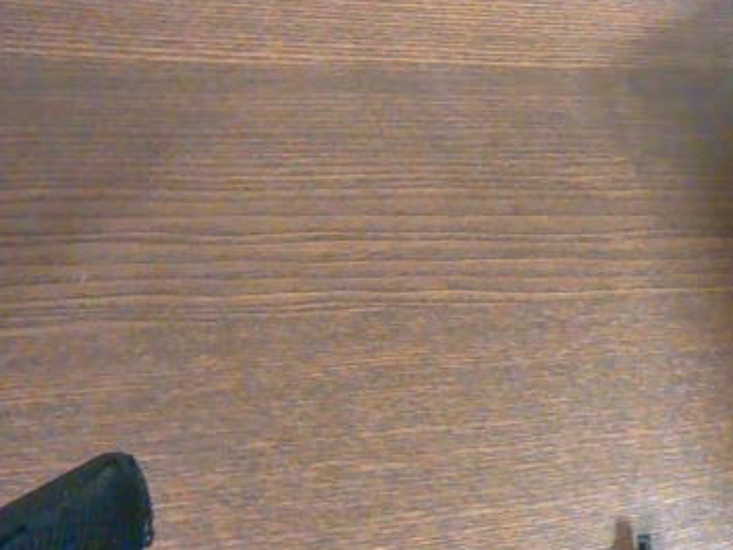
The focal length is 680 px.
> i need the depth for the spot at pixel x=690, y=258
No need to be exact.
Depth: 26 centimeters.
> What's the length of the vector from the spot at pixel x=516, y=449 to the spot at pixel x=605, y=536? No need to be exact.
Around 4 centimeters, point to point.
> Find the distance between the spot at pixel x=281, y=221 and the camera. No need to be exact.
I'd estimate 26 centimeters.
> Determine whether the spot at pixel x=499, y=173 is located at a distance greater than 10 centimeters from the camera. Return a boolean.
True
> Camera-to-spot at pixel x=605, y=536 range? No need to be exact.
That's 23 centimeters.
